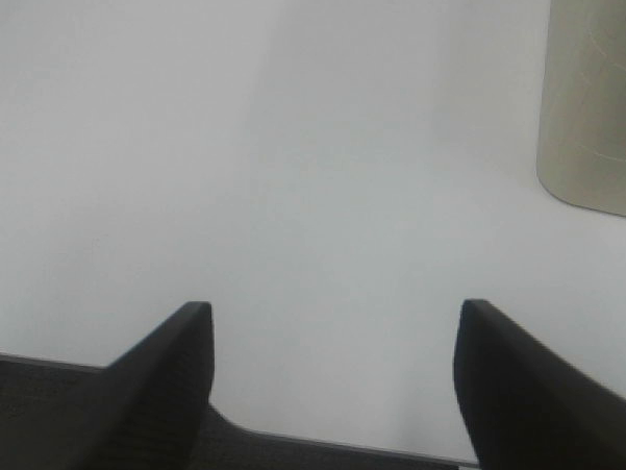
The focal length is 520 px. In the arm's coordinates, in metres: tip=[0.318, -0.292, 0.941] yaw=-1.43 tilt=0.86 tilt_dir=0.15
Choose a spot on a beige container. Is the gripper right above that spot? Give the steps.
Beige container: pixel (602, 124)
Going straight down, the gripper lands at: (326, 428)
Error right in the picture ≈ 0.162 m
Error up in the picture ≈ 0.159 m
Picture right, in the arm's axes = (cos(yaw), sin(yaw)) = (cos(-1.43), sin(-1.43)) = (0.140, -0.990)
Picture up, in the arm's axes = (-sin(yaw), cos(yaw)) = (0.990, 0.140)
Move = error right × picture right + error up × picture up = 0.162 × (0.140, -0.990) + 0.159 × (0.990, 0.140) = (0.180, -0.138) m
Goal = tip + move = (0.318, -0.292) + (0.180, -0.138) = (0.498, -0.430) m
Length of the move = √(0.180² + (-0.138)²) = 0.227 m
Lined up (within 0.02 m)? 0.227 ≥ 0.02, so no
